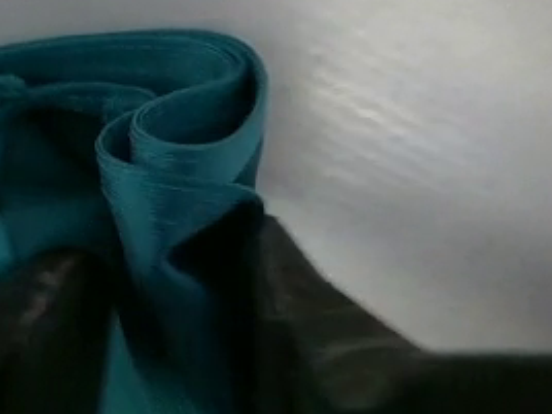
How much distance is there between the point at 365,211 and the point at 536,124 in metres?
0.037

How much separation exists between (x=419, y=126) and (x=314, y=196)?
0.96 inches

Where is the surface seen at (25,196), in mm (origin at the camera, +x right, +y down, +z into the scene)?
(-44, -2, 139)

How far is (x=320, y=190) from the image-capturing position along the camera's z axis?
161mm

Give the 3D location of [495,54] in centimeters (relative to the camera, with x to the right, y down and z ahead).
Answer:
(4.0, -2.8, 14.9)

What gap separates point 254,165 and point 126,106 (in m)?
0.024

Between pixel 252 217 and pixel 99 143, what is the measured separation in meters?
0.028

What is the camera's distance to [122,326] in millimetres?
141

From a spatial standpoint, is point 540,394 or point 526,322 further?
point 526,322

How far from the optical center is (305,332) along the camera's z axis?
3.55 inches

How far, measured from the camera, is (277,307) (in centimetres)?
9.8

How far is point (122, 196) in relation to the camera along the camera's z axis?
12.6 centimetres

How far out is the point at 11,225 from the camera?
13.9 cm

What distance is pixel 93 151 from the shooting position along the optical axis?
138mm

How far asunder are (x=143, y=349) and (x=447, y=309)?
0.073 m

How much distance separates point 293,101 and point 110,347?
0.055 metres

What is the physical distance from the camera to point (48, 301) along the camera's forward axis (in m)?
0.098

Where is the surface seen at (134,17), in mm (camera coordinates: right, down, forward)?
(-25, -33, 138)

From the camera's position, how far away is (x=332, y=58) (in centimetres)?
14.6
